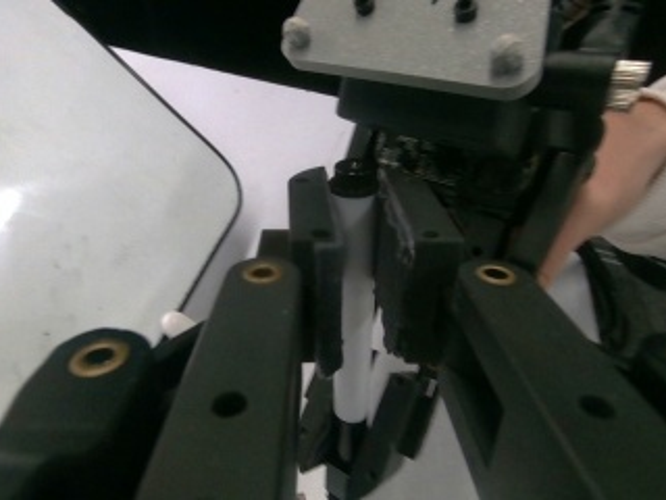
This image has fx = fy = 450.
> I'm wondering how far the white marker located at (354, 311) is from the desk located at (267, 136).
approximately 12.4 inches
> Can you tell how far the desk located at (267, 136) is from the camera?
approximately 15.7 inches
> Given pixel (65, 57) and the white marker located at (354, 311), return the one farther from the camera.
pixel (65, 57)
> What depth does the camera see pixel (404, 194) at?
approximately 4.0 inches
